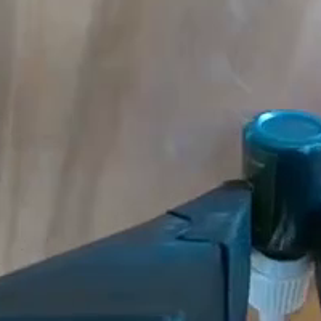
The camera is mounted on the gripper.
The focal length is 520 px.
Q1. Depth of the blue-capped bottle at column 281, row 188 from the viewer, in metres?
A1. 0.091m

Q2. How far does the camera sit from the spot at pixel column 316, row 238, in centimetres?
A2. 9.2cm

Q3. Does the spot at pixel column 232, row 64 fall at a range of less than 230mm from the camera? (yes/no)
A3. Yes

